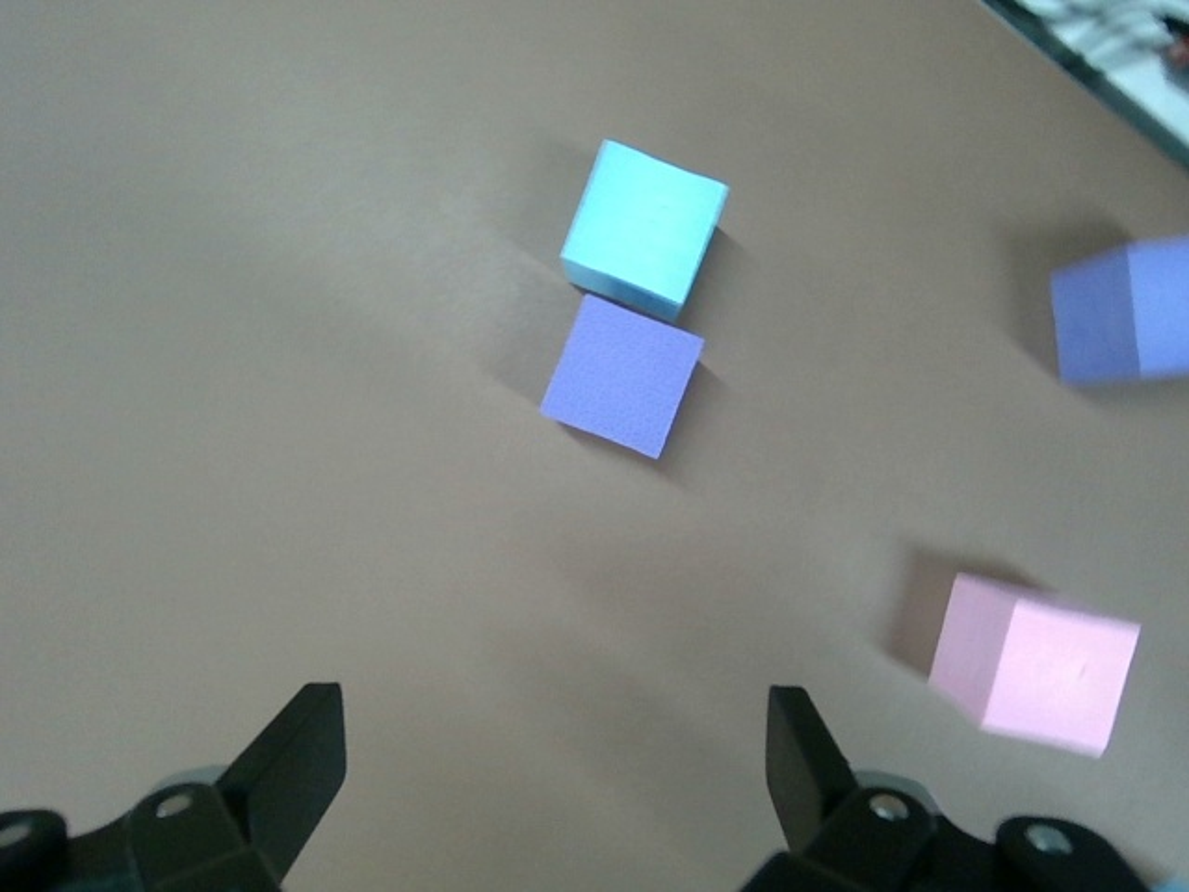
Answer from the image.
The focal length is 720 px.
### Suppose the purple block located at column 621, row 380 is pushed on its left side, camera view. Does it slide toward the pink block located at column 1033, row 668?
yes

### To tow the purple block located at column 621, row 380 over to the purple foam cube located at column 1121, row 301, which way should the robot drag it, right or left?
right

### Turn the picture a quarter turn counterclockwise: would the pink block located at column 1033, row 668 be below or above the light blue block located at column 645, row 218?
above

